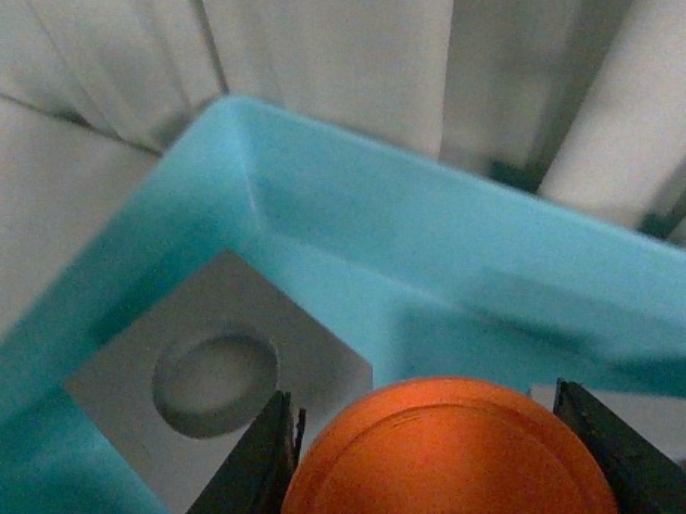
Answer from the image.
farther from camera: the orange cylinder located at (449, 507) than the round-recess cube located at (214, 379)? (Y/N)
N
